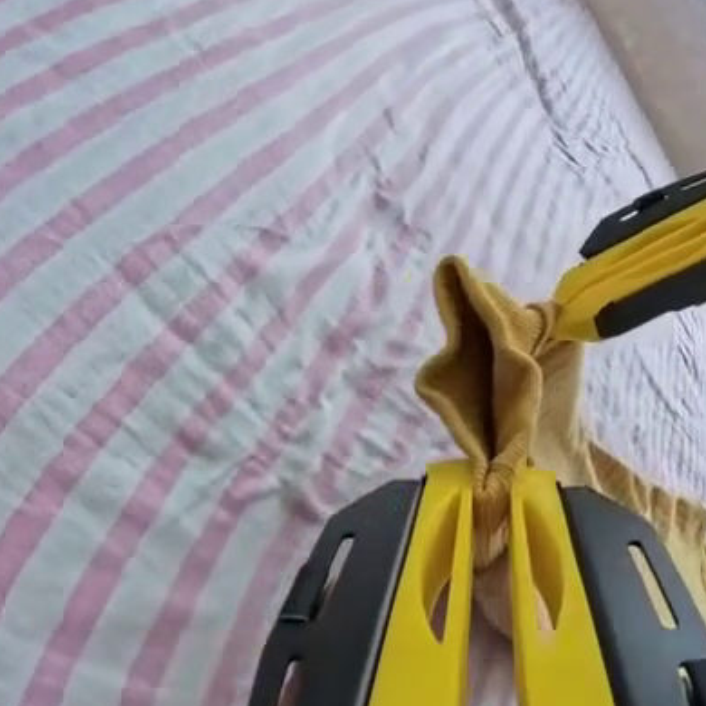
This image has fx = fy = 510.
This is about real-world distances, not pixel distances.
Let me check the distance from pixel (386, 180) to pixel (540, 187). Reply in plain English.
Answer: 31.5 cm
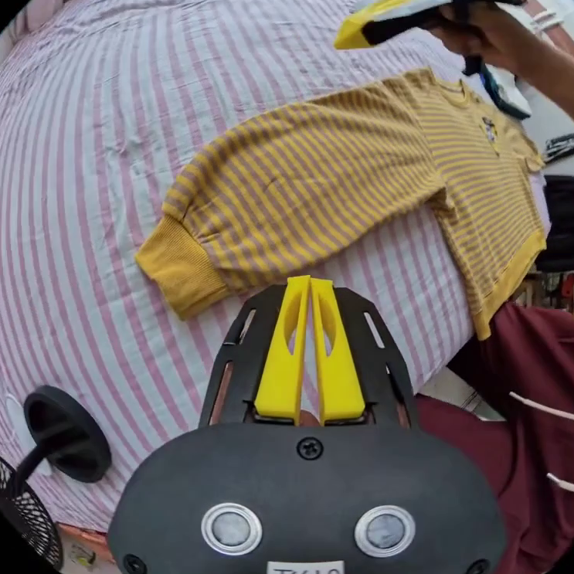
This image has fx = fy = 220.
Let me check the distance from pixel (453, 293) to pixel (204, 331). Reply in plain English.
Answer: 46.5 cm
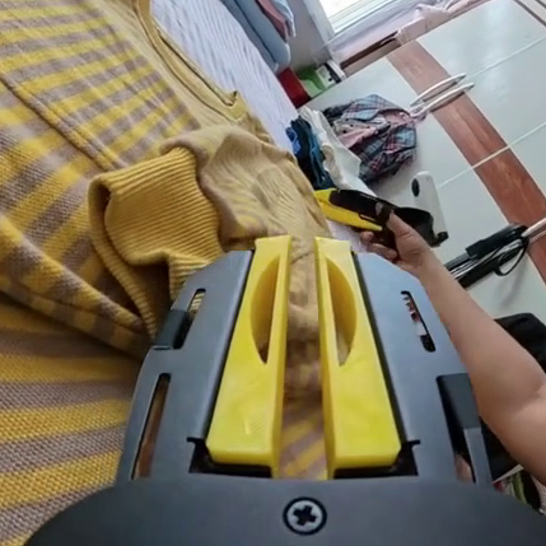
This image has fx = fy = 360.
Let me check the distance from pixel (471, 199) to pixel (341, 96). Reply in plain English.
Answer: 108.3 cm
